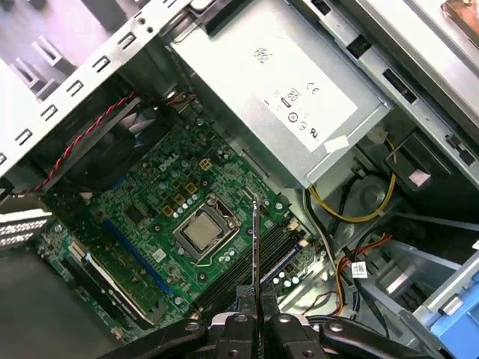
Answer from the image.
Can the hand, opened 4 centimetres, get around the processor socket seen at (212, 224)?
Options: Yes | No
No

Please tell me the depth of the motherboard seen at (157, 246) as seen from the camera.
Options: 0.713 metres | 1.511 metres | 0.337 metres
0.337 metres

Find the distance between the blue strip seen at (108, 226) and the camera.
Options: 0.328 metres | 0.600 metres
0.328 metres

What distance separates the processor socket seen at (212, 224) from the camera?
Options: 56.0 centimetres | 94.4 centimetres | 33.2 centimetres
33.2 centimetres

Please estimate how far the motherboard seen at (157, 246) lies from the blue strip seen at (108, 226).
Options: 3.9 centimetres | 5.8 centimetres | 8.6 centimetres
5.8 centimetres

